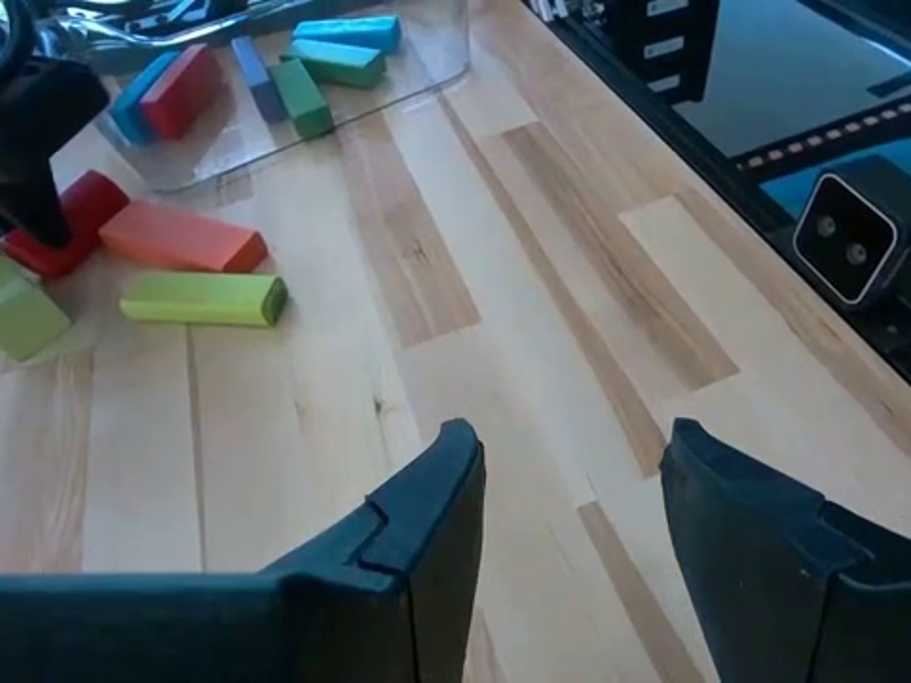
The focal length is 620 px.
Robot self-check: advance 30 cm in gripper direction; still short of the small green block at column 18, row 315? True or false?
false
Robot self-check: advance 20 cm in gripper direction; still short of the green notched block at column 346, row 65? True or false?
true
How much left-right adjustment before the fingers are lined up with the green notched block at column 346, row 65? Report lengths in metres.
left 0.125 m
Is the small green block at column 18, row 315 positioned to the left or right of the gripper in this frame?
left
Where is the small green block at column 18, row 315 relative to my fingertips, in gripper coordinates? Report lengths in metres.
left 0.243 m, down 0.028 m and forward 0.175 m
